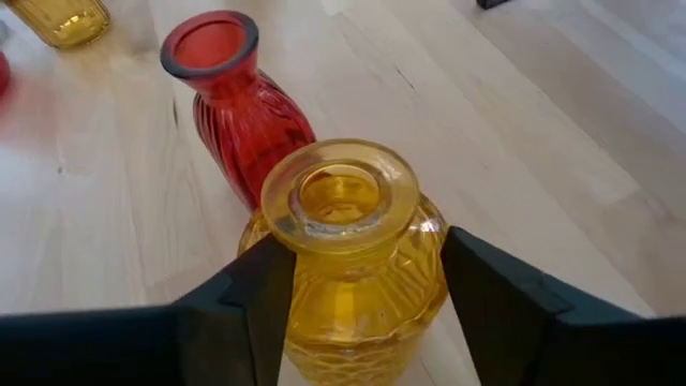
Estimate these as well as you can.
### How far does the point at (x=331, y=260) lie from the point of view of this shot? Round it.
Approx. 9 cm

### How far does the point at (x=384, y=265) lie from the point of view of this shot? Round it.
Approx. 10 cm

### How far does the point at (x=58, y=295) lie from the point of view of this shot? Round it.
Approx. 20 cm

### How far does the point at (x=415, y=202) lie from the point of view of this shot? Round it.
Approx. 10 cm

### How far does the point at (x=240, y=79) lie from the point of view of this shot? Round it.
Approx. 13 cm

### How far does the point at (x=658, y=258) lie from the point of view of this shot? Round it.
Approx. 17 cm

